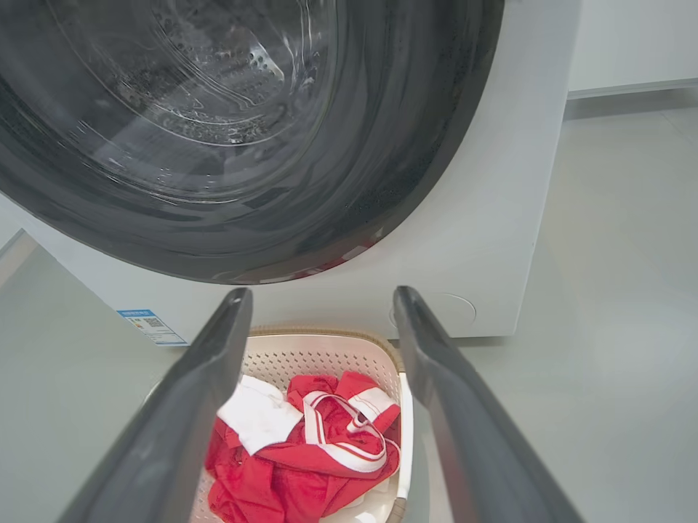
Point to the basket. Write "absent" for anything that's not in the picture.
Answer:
x=307, y=359
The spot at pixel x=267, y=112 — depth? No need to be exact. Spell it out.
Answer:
thirty-four centimetres
